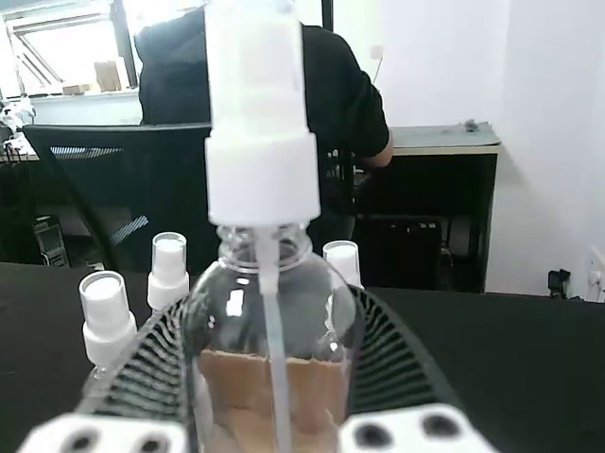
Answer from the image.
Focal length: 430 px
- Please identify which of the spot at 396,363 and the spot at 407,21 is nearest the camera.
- Of the spot at 396,363 and the spot at 407,21, the camera is closer to the spot at 396,363.
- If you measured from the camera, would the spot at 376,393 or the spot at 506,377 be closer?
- Looking at the spot at 376,393 and the spot at 506,377, what sits nearer the lens is the spot at 376,393.
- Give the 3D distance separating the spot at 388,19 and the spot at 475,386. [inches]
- Measured in 3D, the distance from the spot at 388,19 to the spot at 475,386 is 73.5 inches.
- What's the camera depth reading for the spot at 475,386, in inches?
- The camera depth at the spot at 475,386 is 11.8 inches.
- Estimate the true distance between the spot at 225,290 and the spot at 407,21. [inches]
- The direct distance between the spot at 225,290 and the spot at 407,21 works out to 78.9 inches.
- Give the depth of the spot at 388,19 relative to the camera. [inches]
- The camera's distance to the spot at 388,19 comes out to 73.2 inches.
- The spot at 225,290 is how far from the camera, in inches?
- The estimated depth of the spot at 225,290 from the camera is 4.1 inches.
